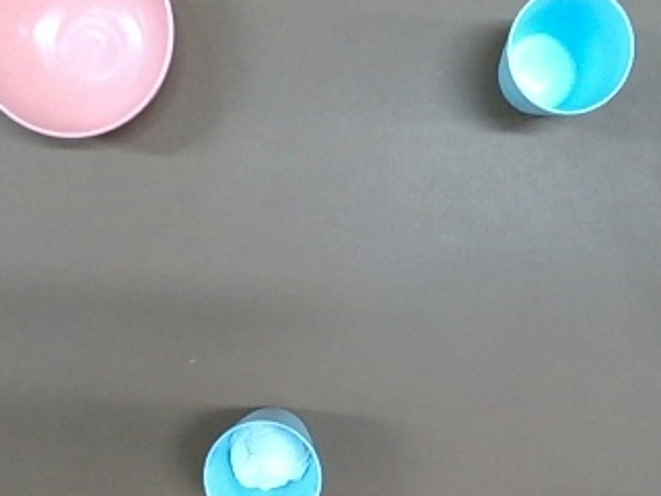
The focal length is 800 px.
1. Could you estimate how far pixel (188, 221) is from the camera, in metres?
0.577 metres
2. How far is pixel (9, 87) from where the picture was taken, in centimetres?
54.9 centimetres
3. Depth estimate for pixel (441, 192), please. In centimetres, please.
57.3 centimetres
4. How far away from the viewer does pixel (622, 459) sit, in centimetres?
57.7 centimetres
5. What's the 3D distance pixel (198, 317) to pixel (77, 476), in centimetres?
15.4 centimetres
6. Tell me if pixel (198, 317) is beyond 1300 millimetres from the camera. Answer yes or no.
no
